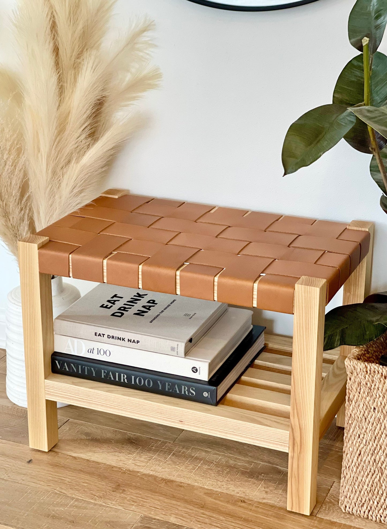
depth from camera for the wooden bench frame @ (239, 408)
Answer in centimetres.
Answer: It's roughly 174.4 cm from the lens.
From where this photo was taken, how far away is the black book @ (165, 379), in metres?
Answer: The depth is 1.770 m.
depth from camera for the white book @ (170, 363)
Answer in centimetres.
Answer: Depth: 177.1 cm.
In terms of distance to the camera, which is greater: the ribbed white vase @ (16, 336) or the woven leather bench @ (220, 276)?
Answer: I think the ribbed white vase.
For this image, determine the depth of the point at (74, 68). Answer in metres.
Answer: I'd say 1.913 m.
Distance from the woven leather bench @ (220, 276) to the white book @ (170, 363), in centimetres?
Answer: Close to 23.2 cm.
